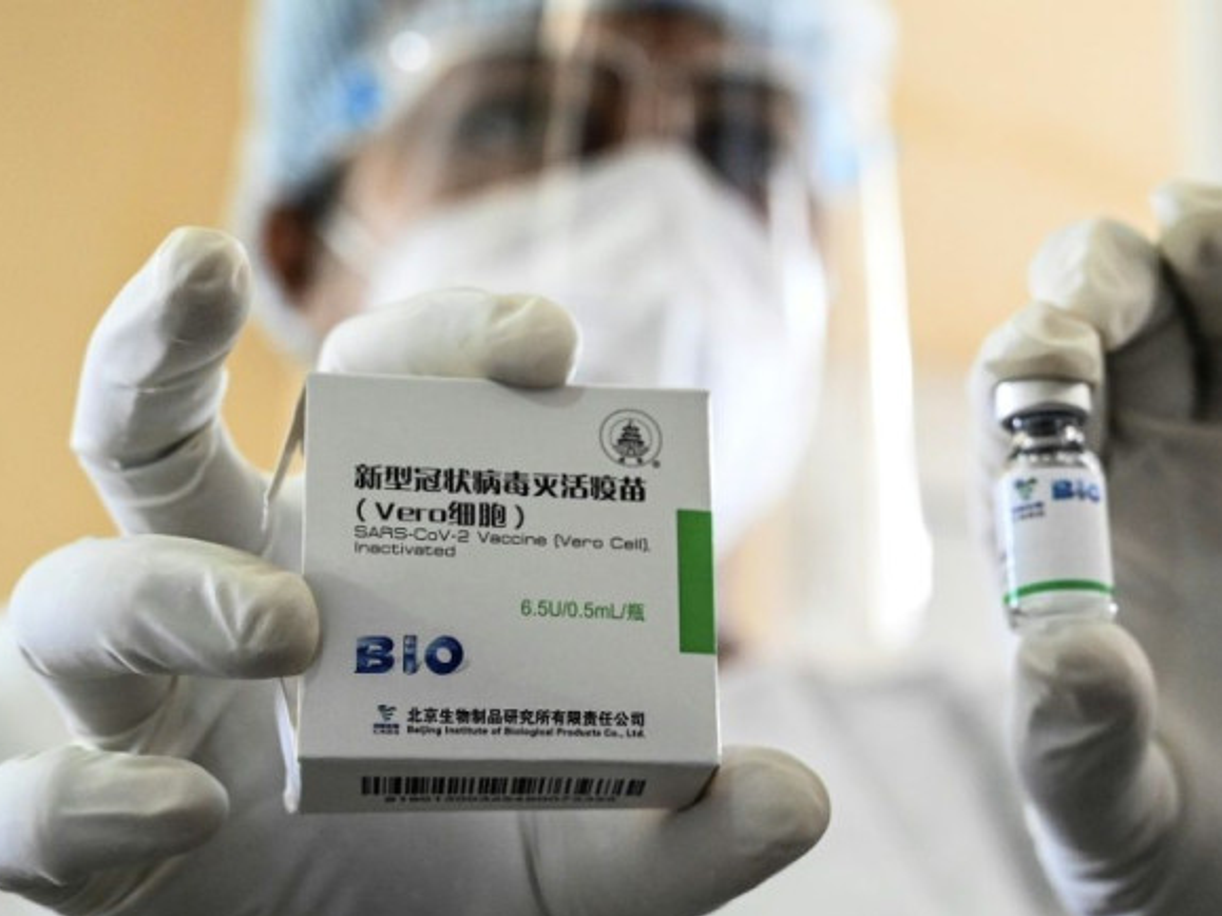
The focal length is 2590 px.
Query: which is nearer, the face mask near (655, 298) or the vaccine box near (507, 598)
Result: It looks like the vaccine box is nearer.
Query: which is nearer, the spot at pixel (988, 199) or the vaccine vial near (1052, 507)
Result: It looks like the vaccine vial near (1052, 507) is nearer.
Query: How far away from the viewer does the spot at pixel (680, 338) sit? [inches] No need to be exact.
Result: Depth: 25 inches.
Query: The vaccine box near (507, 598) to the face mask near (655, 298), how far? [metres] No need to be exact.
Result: Estimated: 0.28 metres.
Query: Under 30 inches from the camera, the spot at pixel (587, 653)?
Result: Yes
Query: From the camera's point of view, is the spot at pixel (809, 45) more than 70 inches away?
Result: No
